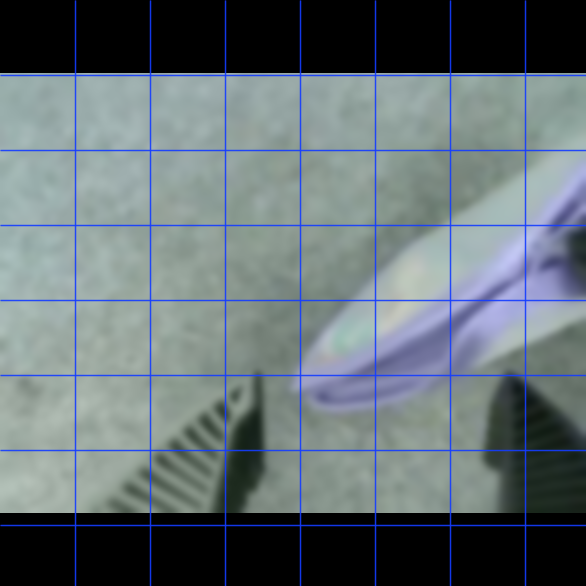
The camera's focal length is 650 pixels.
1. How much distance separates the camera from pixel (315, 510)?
12.3 inches
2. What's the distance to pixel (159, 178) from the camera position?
15.6 inches
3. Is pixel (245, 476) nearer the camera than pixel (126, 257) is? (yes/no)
yes
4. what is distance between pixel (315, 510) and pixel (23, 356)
7.0 inches
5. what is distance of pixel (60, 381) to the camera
13.7 inches
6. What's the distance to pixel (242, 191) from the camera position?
15.3 inches
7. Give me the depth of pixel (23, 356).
14.0 inches
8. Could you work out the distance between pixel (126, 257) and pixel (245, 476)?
11.0 inches
